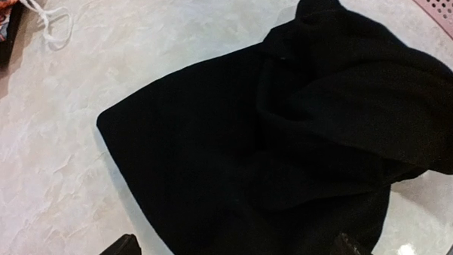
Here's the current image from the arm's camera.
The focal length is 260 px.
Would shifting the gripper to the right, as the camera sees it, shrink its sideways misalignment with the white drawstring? no
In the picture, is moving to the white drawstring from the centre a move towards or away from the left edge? towards
